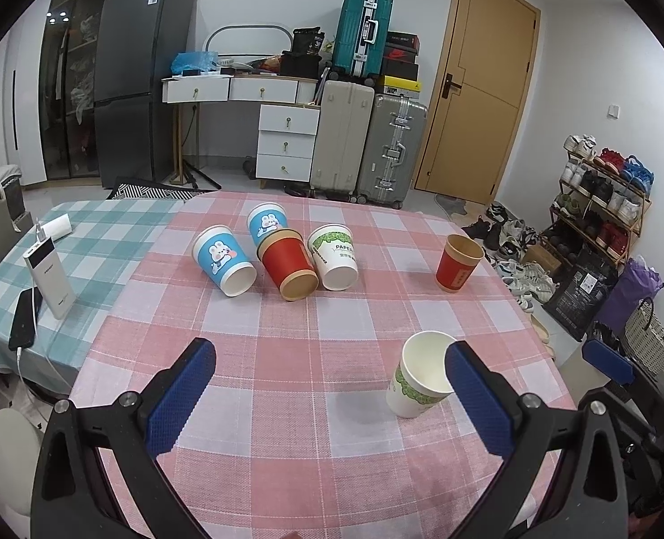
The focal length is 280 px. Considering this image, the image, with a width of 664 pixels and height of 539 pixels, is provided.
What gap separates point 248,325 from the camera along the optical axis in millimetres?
337

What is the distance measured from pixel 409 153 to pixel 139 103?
1.763 metres

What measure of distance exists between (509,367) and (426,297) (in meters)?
0.185

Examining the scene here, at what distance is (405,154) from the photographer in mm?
1579

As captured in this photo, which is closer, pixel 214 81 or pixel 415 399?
pixel 415 399

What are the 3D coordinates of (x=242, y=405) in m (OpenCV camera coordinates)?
(-0.092, 0.142, 0.251)

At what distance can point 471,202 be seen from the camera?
240.8cm

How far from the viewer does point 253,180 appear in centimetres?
186.3

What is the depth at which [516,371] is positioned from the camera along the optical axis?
0.333m

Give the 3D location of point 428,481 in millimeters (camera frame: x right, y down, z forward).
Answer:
(98, 218, 207)

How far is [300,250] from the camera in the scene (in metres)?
0.384

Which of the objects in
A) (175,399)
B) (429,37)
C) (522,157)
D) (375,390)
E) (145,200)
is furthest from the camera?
(522,157)

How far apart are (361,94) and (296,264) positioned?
1435mm

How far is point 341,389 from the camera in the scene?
289mm

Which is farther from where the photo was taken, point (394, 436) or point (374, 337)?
point (374, 337)

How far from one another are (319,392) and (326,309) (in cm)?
13.1

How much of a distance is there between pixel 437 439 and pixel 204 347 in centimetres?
27.4

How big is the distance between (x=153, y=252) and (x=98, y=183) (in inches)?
77.66

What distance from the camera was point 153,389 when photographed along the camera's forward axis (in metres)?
0.070

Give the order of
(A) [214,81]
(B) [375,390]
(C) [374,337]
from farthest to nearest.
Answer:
(A) [214,81]
(C) [374,337]
(B) [375,390]

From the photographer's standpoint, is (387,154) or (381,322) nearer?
(381,322)

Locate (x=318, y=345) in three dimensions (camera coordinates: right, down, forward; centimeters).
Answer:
(-1.7, 9.4, 33.3)

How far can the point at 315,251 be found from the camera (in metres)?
0.419
